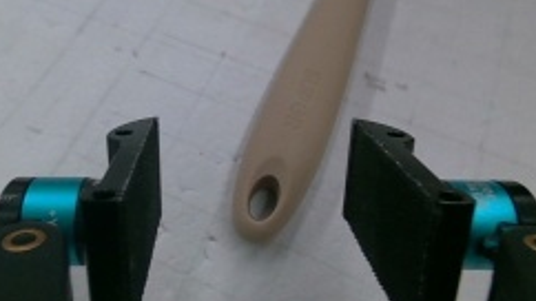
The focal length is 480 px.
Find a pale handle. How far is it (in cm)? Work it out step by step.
Pixel: (295, 118)
Edge pixels: (293, 42), (352, 62)
Apparent size = √((352 - 293)² + (62 - 42)²) = 62 px
Actual size ≈ 2.1 cm
Depth = focal length · actual size / apparent size = 480 · 2.1 / 62 = 16.3 cm
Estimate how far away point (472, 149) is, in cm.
16.1
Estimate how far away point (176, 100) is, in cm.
17.1
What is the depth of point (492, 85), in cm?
17.3
